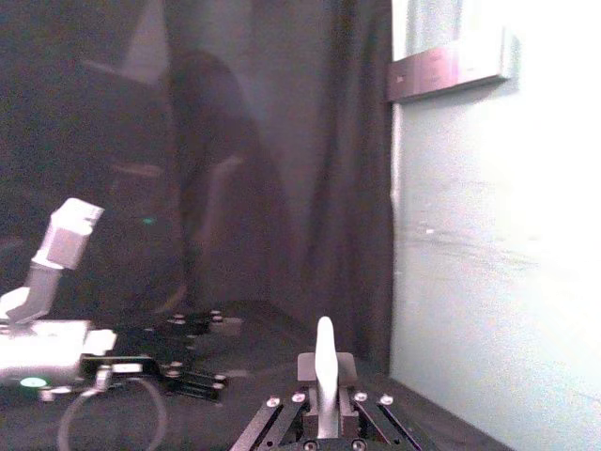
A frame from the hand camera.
depth from camera for the point at (x=185, y=51)
Use cm. Return JSON. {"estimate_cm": 75}
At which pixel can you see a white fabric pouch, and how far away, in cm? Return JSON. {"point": null, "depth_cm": null}
How far is the point at (x=487, y=388) away from the point at (x=519, y=202) (cm)? Return JSON. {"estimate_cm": 38}
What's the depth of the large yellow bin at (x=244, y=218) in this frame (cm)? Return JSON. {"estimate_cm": null}
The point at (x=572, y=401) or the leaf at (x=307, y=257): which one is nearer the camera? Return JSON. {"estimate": null}
At which pixel can you see a dark curtain, and how far away, in cm? Return JSON. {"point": [236, 160], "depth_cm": 83}
